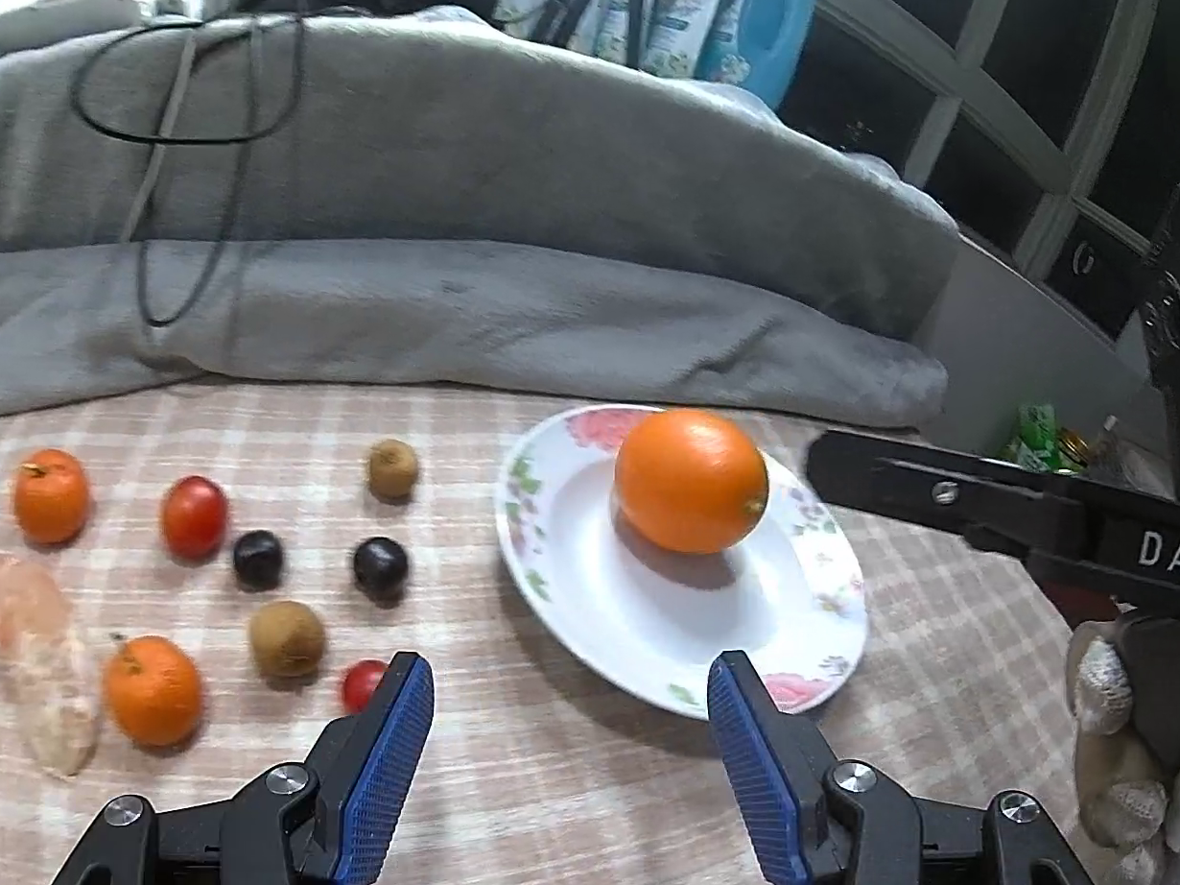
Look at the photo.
[request] For my lab report, what is the width of the small orange near <691, 477>? Tell me briefly.
[reply] Close to 65 millimeters.
[request] The grey blanket near <649, 330> vs the flowered white plate, which is nearer the lens? Answer in a sentence.
[reply] The flowered white plate is in front.
